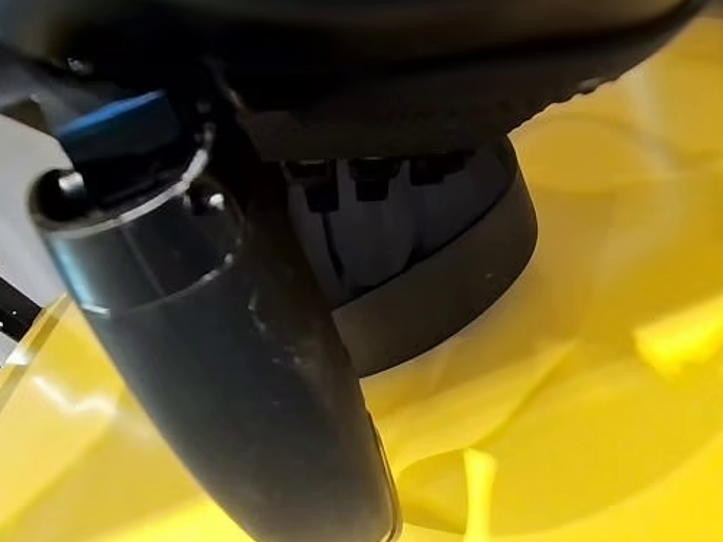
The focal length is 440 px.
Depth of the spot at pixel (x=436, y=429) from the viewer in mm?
The camera is 151 mm from the spot at pixel (x=436, y=429).
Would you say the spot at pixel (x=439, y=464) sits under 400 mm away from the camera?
yes
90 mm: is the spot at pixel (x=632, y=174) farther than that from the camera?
yes
